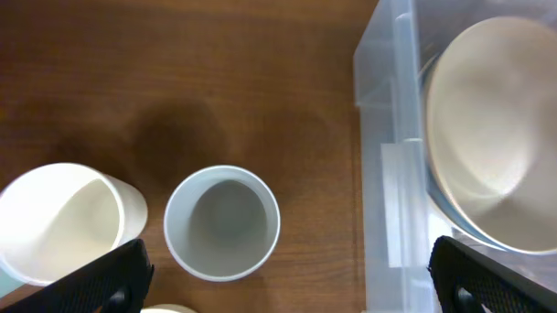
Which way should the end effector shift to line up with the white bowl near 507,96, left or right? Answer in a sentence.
To grasp the white bowl near 507,96, the jaws have to slide right.
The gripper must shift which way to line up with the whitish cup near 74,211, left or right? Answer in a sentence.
With respect to the fingers, the whitish cup near 74,211 is located on the left.
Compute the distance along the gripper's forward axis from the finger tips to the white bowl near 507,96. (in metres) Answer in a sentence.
Along the gripper's pointing direction, the white bowl near 507,96 lies ahead of the fingertips by 0.23m.
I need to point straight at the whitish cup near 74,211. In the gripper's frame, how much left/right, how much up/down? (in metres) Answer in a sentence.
In the tool frame, pointing the fingers straight at the whitish cup near 74,211 calls for a shift of 0.18m to the left and 0.08m down.
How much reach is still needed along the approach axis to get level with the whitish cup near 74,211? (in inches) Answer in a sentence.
The approach-axis offset between the TCP and the whitish cup near 74,211 is 5in.
